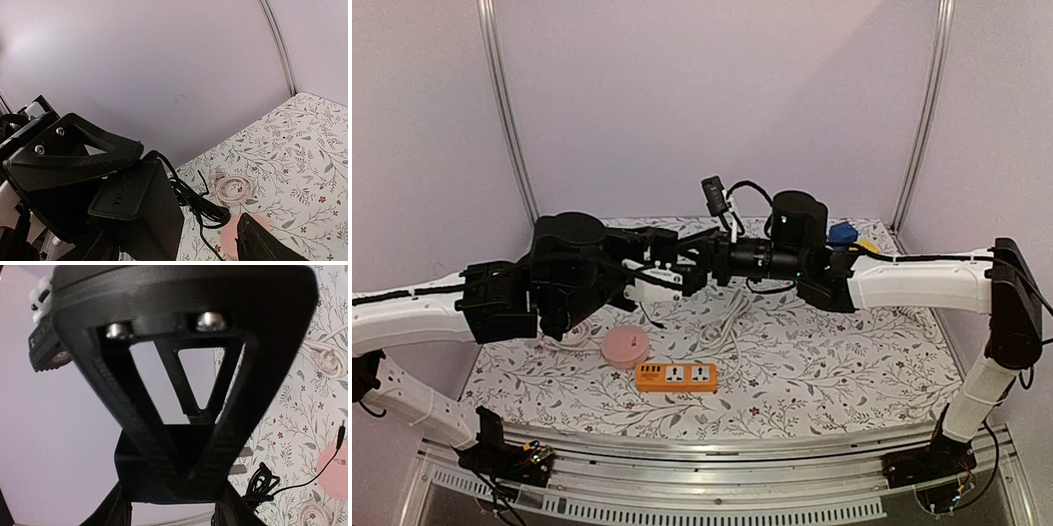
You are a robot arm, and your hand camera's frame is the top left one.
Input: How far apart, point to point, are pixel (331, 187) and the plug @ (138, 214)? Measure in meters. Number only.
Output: 0.43
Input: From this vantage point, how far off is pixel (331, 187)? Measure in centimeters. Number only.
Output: 29
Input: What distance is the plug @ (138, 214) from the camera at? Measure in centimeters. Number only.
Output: 6
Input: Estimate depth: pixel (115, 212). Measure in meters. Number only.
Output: 0.06
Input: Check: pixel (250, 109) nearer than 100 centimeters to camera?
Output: Yes
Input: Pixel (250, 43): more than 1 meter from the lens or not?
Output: No
